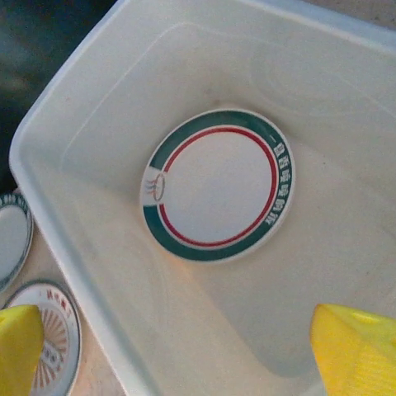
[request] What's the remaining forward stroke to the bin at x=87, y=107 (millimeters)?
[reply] 270 millimeters
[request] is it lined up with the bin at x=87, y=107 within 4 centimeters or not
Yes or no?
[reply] no
